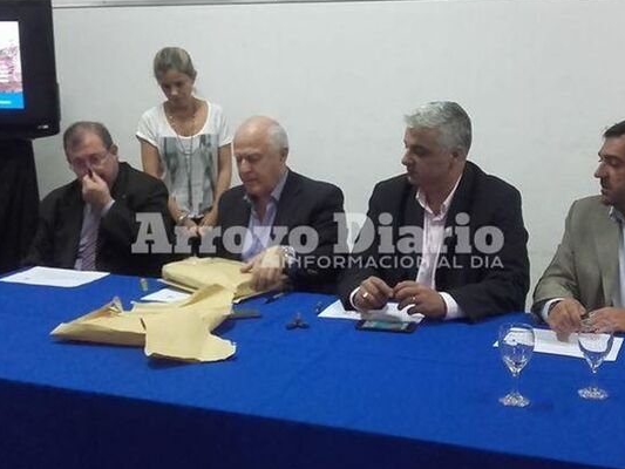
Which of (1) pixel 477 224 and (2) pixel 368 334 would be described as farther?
(1) pixel 477 224

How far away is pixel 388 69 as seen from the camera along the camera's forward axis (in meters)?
3.48

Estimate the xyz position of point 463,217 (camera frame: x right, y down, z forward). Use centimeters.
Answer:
(44, -5, 229)

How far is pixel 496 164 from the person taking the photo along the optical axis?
11.1 ft

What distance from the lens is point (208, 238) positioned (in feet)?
9.61

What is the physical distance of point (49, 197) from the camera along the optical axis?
299 cm

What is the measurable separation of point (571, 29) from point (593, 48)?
12 cm

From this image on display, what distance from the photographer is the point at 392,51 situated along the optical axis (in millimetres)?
3455

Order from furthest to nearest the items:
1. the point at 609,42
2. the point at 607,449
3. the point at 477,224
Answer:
the point at 609,42 → the point at 477,224 → the point at 607,449

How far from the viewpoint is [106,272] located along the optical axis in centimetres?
281

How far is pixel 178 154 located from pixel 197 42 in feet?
1.96

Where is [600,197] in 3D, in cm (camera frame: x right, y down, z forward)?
(79, -10, 213)

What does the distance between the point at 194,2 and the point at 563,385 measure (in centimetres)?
285

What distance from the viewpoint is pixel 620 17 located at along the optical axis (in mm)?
3108

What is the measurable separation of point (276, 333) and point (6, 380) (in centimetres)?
62

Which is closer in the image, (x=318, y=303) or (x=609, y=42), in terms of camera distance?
(x=318, y=303)

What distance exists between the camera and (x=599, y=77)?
10.4ft

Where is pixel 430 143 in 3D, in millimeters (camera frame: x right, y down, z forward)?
(340, -261, 2234)

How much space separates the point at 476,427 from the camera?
1.32 m

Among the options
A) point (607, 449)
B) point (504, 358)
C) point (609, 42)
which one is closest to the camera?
point (607, 449)

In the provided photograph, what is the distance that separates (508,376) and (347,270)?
2.89ft

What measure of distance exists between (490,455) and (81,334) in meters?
1.02

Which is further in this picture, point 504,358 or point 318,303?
point 318,303
